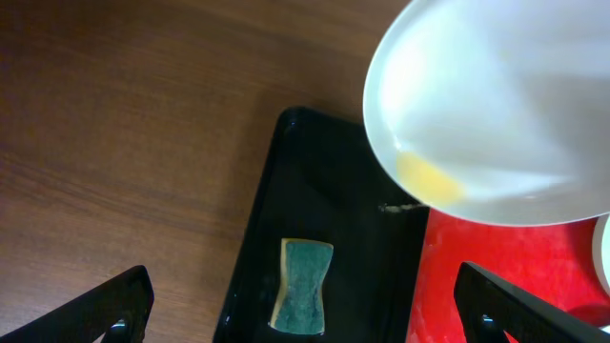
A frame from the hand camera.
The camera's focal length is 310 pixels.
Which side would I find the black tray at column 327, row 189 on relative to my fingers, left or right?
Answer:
Right, I think.
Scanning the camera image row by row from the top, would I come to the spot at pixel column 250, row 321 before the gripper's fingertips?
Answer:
No.
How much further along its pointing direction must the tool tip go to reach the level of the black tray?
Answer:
24.9cm more.
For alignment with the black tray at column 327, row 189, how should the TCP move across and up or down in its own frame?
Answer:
It's 2.6cm right and 10.7cm down in the gripper's frame.
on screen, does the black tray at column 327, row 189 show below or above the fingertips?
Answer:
In the image, the black tray at column 327, row 189 is above the fingertips.
